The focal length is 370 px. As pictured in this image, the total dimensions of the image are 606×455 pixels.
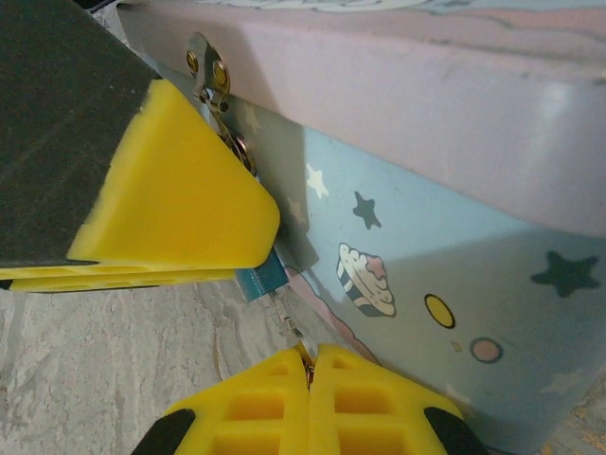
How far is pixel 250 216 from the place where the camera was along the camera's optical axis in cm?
8.0

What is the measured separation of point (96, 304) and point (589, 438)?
0.805 ft

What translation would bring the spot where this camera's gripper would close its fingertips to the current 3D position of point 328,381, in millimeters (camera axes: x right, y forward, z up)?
(4, -20, 5)

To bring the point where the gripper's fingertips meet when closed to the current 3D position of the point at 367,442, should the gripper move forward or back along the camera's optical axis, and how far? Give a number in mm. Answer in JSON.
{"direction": "back", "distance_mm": 34}

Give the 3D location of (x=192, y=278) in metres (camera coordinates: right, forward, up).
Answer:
(-0.029, 0.097, -0.013)

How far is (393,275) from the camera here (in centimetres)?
6.8

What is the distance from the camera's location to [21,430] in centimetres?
19.5

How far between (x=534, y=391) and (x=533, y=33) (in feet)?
0.171

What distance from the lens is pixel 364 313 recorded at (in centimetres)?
8.5

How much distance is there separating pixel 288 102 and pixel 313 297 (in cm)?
6.1

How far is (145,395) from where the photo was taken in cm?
17.7

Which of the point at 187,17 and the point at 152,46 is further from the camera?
the point at 152,46

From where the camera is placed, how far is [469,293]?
55 millimetres

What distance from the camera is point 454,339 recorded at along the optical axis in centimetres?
6.3

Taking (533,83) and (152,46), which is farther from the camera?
(152,46)

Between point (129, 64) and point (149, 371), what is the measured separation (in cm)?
16.4

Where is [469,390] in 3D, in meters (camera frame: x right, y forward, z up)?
(0.030, 0.067, -0.030)

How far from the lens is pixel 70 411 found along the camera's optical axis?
0.190 meters

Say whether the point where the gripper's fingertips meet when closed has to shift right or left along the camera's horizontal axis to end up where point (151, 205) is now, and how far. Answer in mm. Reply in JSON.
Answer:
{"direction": "left", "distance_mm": 28}

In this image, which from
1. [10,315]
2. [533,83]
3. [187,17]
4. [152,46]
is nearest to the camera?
[533,83]

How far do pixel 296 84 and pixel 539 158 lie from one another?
0.039 metres

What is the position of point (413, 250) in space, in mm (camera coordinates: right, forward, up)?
(18, 61, -4)

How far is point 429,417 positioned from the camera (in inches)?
2.38

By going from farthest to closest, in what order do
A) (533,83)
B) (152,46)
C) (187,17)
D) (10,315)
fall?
1. (10,315)
2. (152,46)
3. (187,17)
4. (533,83)

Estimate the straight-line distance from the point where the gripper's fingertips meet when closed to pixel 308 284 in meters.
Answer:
0.024

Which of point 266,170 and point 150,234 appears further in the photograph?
point 266,170

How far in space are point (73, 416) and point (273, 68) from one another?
207mm
